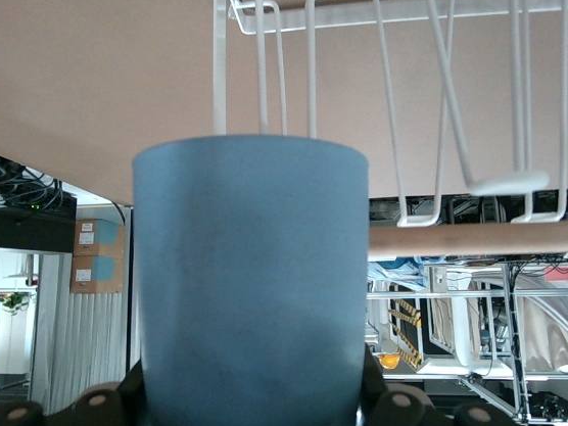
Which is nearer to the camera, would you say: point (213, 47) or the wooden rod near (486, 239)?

Pretty sure it's the wooden rod near (486, 239).

